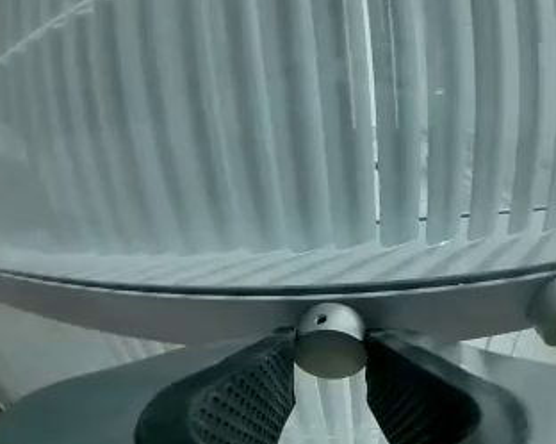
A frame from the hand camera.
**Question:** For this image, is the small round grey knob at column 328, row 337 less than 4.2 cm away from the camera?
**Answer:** no

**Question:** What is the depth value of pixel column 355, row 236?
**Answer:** 13.4 cm

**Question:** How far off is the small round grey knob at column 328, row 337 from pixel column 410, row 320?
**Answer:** 3.9 cm

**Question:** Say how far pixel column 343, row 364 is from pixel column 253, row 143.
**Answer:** 10.6 cm

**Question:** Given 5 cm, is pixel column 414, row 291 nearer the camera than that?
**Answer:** no

